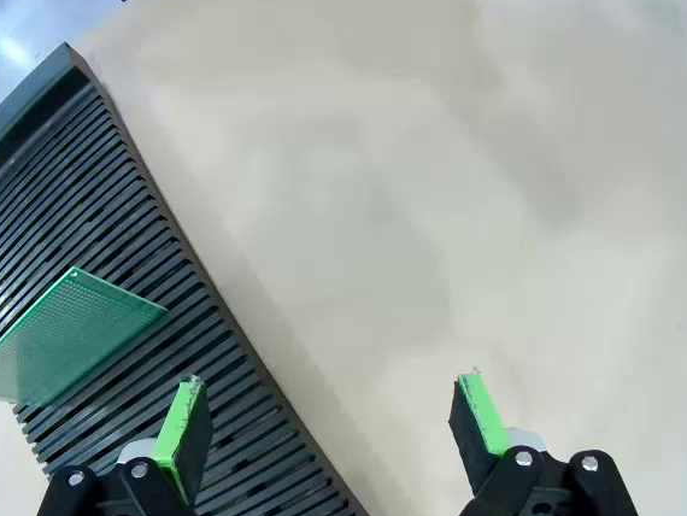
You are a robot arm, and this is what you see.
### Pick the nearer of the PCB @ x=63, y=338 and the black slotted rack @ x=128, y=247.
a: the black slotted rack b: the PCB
b

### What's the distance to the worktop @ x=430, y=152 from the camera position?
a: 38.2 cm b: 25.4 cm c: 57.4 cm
b

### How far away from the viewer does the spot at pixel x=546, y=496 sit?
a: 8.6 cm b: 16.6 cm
a

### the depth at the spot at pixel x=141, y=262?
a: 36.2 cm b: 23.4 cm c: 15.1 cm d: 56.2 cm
b

